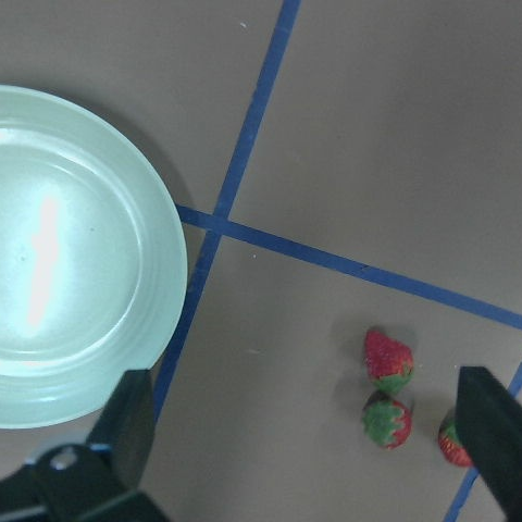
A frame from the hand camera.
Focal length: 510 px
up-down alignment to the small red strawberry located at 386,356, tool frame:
Down by 5 centimetres.
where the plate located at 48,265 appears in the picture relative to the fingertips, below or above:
Above.
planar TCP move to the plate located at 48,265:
Left by 14 centimetres and up by 0 centimetres.
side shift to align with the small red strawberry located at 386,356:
Right by 6 centimetres.
